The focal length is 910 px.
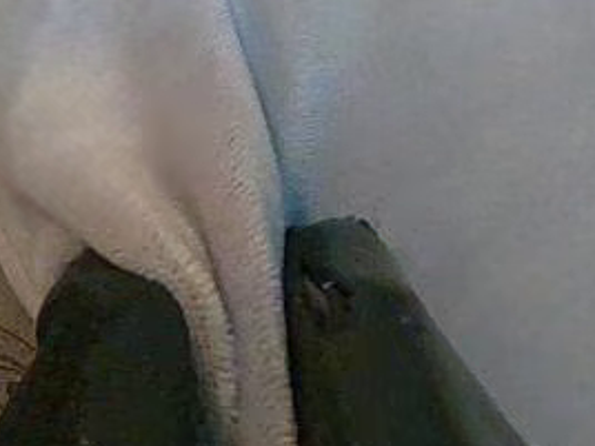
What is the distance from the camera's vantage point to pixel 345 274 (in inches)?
3.03

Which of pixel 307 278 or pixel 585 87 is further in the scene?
pixel 585 87

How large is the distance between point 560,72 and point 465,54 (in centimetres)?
1.2

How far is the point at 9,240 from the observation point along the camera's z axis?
0.431ft

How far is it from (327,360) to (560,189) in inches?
1.89

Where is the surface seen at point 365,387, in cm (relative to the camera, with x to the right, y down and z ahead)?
(0.5, 1.2, 6.8)

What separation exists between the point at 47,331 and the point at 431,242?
0.049m

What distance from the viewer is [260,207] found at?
83mm

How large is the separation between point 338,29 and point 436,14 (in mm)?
14

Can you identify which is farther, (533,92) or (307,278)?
(533,92)

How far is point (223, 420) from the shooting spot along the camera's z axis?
0.076 m

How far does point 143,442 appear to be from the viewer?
63 millimetres

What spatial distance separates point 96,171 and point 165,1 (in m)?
0.026

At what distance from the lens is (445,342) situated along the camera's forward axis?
74 mm

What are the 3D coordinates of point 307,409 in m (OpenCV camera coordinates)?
(0.001, 0.014, 0.072)

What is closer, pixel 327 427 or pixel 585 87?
pixel 327 427

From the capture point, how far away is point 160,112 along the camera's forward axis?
0.320 feet

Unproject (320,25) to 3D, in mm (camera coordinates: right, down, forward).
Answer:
(3, -25, 117)

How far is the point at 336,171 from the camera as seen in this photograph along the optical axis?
10.7cm

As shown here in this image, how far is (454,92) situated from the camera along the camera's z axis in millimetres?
116
